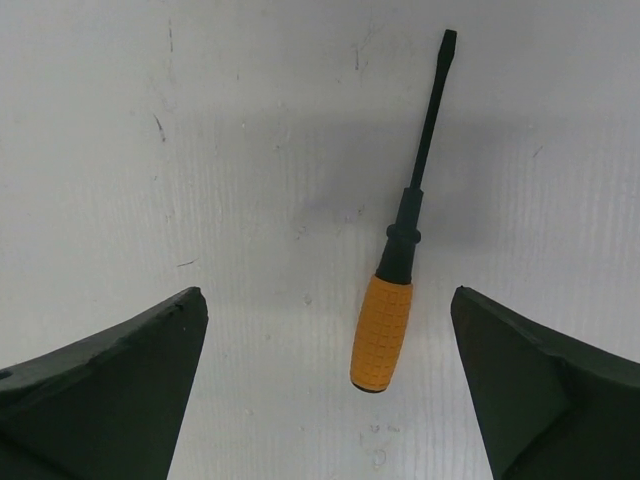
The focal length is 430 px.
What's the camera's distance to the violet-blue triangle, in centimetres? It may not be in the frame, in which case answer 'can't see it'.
can't see it
